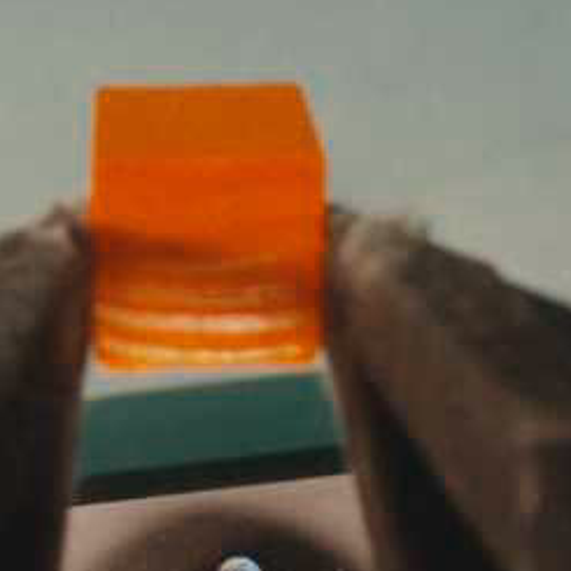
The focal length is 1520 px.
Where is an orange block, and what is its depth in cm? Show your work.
Pixel: (206, 173)
Edges: (92, 227), (322, 223)
Apparent span = √((322 - 92)² + (227 - 223)²) = 230 px
Physical span ≈ 2.2 cm
Depth = focal length · physical span / apparent span = 1520 · 2.2 / 230 = 14.5 cm
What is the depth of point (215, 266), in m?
0.142
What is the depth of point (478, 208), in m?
0.324
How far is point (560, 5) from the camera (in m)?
0.309
